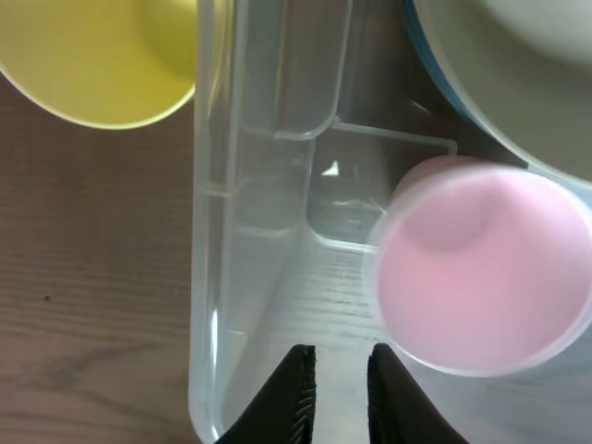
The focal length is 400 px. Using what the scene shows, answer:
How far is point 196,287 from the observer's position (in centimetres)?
25.2

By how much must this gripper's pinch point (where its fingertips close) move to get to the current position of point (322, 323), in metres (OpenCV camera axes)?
(0.010, 0.032, 0.163)

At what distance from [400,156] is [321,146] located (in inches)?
1.69

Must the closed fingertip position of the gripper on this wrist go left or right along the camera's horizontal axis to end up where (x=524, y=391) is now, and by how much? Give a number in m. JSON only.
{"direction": "right", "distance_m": 0.150}

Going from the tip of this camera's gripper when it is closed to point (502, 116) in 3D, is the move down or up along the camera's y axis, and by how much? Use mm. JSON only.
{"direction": "up", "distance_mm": 67}

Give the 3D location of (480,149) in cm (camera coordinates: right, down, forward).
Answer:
(9.9, -3.9, 20.6)

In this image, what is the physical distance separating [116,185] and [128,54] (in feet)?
0.270

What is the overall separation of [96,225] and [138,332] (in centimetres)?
7.7

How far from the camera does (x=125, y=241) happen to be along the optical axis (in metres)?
0.251

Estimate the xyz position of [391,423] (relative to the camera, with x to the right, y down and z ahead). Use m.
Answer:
(0.016, 0.035, 0.067)

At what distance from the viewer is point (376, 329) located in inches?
10.06

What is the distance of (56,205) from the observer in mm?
247

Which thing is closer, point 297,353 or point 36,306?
point 297,353

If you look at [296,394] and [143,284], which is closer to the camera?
[296,394]

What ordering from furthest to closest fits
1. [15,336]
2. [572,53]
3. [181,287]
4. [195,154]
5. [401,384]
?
[15,336] > [181,287] > [195,154] > [572,53] > [401,384]

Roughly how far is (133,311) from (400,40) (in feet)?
0.748

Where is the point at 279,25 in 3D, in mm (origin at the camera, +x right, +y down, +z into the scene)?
(-8, -95, 194)

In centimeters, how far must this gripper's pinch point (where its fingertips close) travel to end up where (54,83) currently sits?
12.9

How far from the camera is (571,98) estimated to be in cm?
16.2

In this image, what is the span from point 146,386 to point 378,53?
0.266 m

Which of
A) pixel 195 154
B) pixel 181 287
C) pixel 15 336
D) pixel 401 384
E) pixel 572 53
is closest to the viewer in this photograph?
pixel 401 384

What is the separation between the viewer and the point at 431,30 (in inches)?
4.11

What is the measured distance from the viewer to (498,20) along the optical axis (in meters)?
0.170

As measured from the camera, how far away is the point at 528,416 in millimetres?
268

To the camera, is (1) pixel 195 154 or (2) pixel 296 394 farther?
(1) pixel 195 154

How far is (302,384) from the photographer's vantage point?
82mm

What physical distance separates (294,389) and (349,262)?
0.550ft
